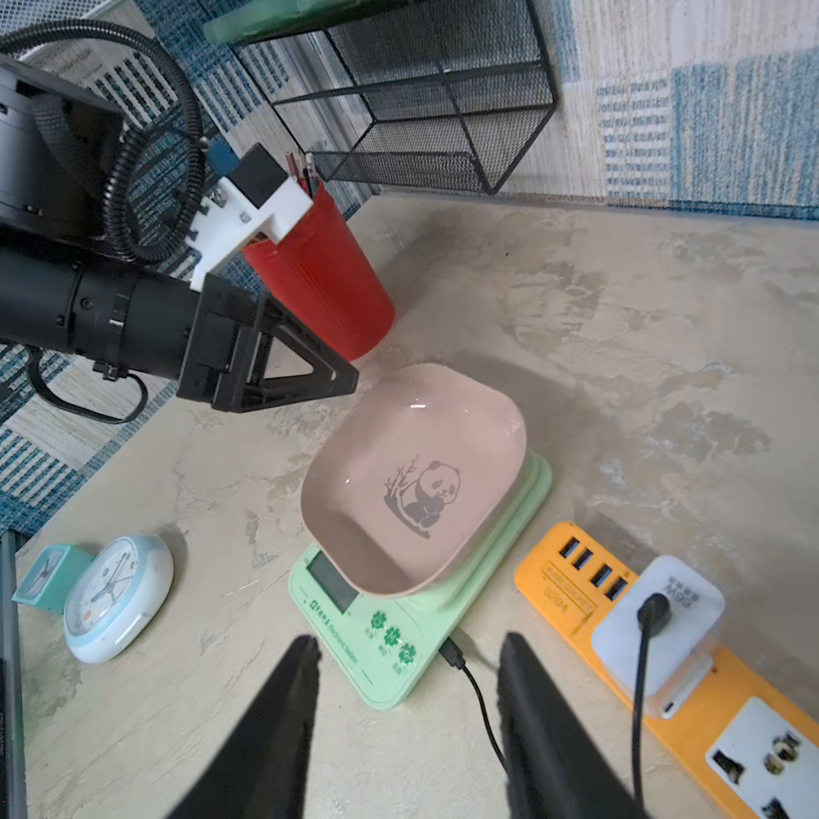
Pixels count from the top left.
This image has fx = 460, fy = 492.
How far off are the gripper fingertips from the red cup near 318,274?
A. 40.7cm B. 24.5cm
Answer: A. 40.7cm
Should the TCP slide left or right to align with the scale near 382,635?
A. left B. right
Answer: A. left
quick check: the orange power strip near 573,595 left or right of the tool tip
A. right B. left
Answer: A. right
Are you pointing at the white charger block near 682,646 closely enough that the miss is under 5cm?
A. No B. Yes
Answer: A. No
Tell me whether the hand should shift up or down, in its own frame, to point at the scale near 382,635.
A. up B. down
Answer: B. down
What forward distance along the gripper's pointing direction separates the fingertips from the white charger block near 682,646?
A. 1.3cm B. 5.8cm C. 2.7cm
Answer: B. 5.8cm
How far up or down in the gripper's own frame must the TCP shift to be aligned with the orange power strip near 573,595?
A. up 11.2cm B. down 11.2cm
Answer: B. down 11.2cm
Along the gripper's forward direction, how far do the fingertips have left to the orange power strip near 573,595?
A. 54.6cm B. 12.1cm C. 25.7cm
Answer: B. 12.1cm
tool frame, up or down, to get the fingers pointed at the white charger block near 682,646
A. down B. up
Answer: A. down
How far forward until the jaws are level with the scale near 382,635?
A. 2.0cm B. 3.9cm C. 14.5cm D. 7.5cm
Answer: C. 14.5cm
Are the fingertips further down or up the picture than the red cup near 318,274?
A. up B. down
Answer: B. down
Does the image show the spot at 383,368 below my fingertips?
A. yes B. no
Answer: B. no
